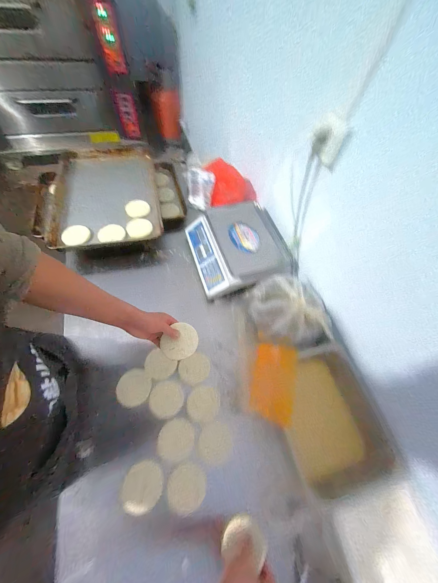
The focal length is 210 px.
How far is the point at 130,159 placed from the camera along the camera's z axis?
1.07 m

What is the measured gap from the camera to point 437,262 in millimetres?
519

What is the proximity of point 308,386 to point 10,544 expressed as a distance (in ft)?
2.50

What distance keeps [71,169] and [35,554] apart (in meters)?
1.40

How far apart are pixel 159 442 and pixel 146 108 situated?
1600 mm

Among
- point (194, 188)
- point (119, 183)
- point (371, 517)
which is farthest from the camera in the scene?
point (119, 183)

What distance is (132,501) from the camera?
485 millimetres

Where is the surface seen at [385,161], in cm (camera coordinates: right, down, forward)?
(39.5, -30.9, 49.6)

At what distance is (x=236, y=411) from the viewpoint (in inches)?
23.69

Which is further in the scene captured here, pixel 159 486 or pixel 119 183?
pixel 119 183

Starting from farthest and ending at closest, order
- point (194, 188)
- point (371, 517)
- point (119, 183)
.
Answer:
point (119, 183) → point (194, 188) → point (371, 517)

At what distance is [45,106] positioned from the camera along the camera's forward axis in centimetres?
183.8

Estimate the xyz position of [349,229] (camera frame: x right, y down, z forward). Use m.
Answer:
(0.386, -0.183, 0.616)

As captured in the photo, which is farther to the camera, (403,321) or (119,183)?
(119,183)

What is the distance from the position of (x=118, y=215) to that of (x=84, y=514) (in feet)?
4.38

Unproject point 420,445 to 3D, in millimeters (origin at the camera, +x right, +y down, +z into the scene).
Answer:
(475, 365, 494)

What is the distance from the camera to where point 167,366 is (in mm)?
654

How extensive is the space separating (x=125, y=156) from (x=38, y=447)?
3.909 ft

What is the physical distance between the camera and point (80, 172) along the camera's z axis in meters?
1.10

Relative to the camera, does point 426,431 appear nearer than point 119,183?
Yes

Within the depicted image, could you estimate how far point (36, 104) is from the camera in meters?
1.84

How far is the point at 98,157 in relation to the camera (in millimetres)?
1057

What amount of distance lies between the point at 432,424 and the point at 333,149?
707 millimetres
